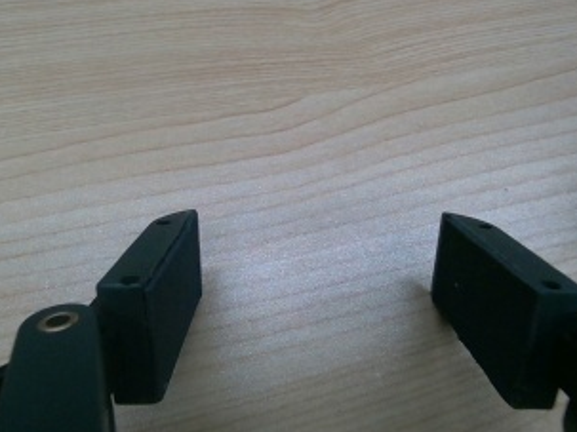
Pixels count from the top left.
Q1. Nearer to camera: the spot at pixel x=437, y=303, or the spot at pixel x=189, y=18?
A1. spot at pixel x=437, y=303

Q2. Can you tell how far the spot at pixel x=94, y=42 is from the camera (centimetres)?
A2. 15.5

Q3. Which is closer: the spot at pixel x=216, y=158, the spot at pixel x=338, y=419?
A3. spot at pixel x=338, y=419

